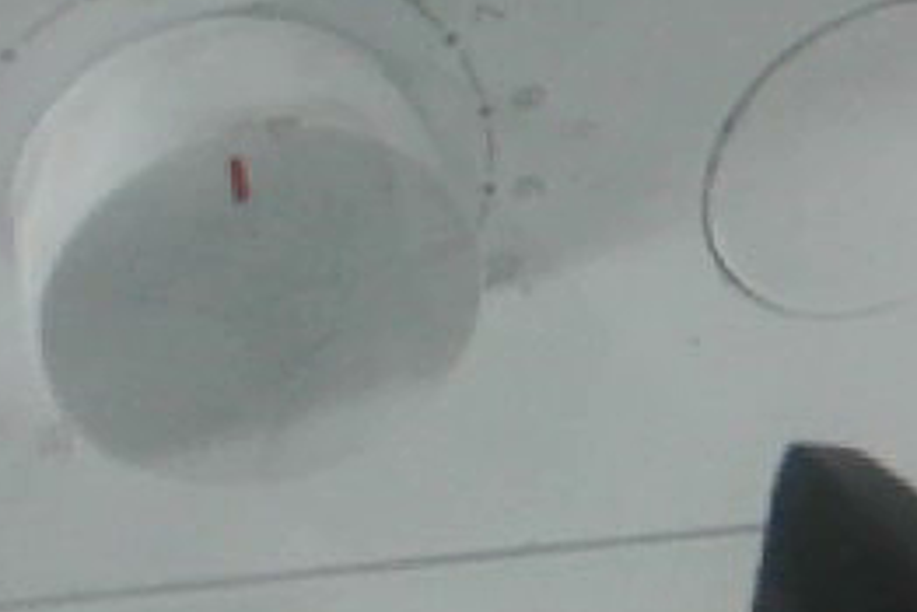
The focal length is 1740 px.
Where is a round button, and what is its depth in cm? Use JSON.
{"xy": [246, 225], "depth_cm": 13.3}
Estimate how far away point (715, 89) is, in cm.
15.6
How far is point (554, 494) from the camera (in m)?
0.18
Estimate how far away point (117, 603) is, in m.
0.17
